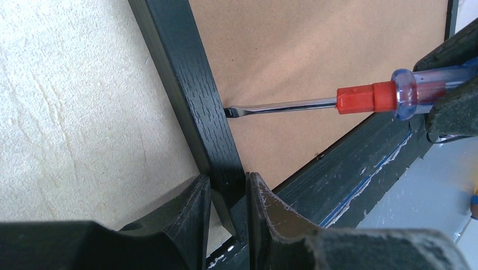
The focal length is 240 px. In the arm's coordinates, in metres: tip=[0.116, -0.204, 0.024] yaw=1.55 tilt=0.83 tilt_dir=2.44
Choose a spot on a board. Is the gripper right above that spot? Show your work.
Board: pixel (304, 45)
Where the gripper would land: (229, 178)
Error right in the picture ≈ 0.055 m
Error up in the picture ≈ 0.081 m
Picture right, in the arm's axes = (cos(yaw), sin(yaw)) = (cos(1.55), sin(1.55)) = (0.021, 1.000)
Picture up, in the arm's axes = (-sin(yaw), cos(yaw)) = (-1.000, 0.021)
Move = error right · picture right + error up · picture up = 0.055 · (0.021, 1.000) + 0.081 · (-1.000, 0.021) = (-0.080, 0.057) m
New position = tip + move = (0.116, -0.204) + (-0.080, 0.057) = (0.036, -0.147) m
Length of the move = √((-0.080)² + 0.057²) = 0.098 m
Lined up (within 0.02 m)? 0.098 ≥ 0.02, so no
